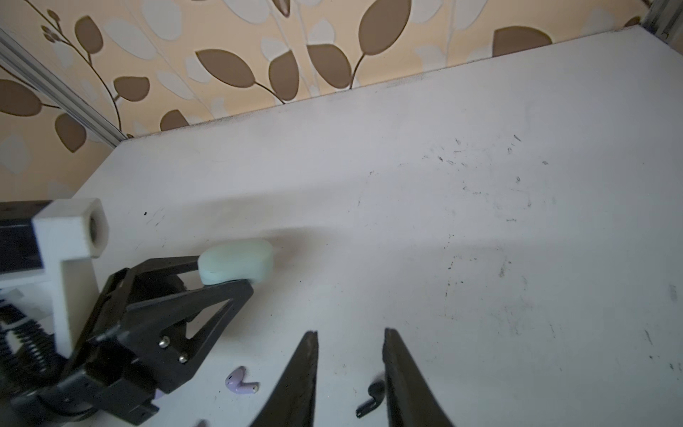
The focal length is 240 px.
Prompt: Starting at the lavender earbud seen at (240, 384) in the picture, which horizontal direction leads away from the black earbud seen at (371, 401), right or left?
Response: Left.

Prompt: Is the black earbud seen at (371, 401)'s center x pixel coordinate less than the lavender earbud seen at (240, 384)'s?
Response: No.

